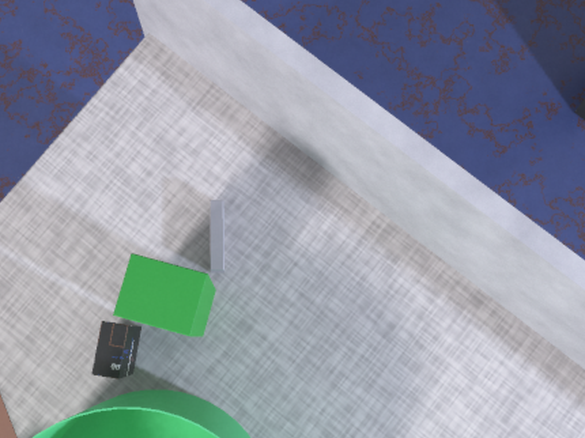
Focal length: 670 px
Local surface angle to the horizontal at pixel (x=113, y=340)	0°
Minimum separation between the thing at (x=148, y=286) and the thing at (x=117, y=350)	0.007 meters
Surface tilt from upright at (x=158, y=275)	90°
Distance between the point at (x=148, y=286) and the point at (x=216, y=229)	0.178 meters
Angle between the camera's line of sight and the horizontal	79°
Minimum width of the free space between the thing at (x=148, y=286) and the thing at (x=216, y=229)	0.017 meters
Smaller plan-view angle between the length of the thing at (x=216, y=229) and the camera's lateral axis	89°
